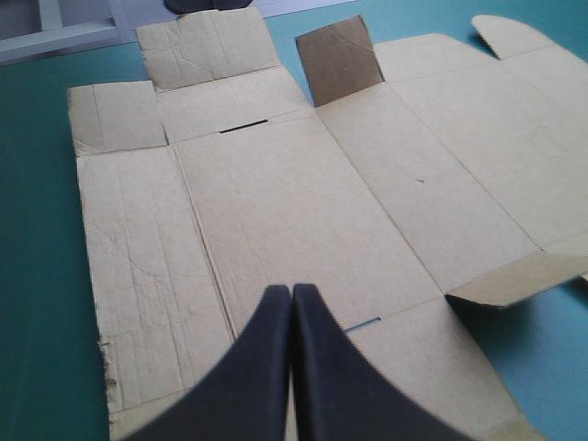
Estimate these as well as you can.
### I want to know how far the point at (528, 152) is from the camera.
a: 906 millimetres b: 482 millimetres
b

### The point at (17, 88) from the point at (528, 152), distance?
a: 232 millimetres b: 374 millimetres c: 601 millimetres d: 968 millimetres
c

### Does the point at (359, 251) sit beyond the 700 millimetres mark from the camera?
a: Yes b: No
b

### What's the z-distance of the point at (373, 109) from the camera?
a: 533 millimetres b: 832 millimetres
a

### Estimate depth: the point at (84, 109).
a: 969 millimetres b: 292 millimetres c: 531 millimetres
c

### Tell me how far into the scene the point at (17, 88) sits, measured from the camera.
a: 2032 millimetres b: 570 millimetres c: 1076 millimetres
b

